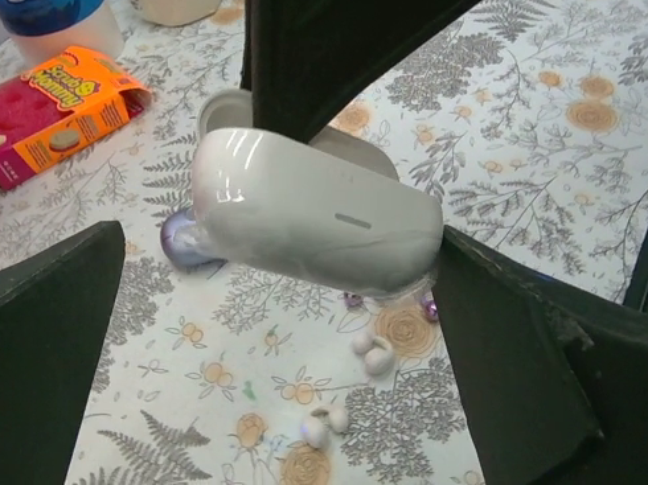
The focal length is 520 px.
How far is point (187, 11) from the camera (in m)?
0.612
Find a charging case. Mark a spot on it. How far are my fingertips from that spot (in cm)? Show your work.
Where the fingertips would meet: at (274, 235), depth: about 14.9 cm
Charging case: at (284, 208), depth: about 11.0 cm
Ahead = object depth - fingertip depth = 11.0 - 14.9 = -3.9 cm
Right of the fingertips: about 0.3 cm
Down from the fingertips: about -1.1 cm
Straight-line distance = sqrt(ahead^2 + right^2 + down^2) = sqrt((-3.9)^2 + 0.3^2 + (-1.1)^2) = 4.1 cm
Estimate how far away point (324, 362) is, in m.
0.331
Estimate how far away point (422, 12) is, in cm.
12.1
